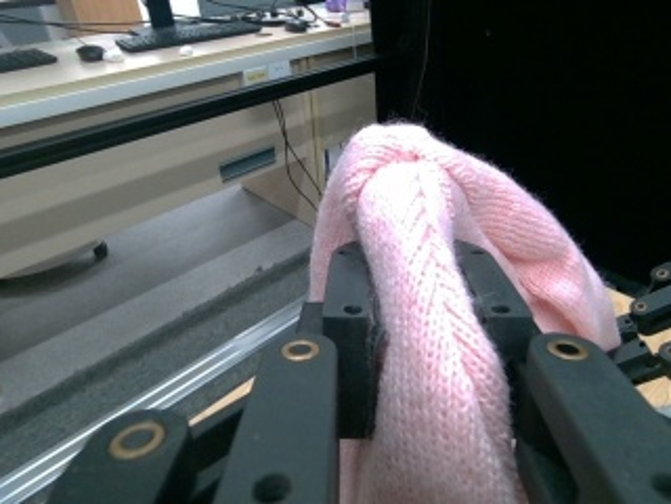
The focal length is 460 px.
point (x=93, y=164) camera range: 1.20 metres
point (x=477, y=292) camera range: 0.08 metres
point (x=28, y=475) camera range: 1.07 metres
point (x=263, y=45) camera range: 1.36 metres
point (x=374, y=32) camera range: 1.30 metres
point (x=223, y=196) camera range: 2.11 metres
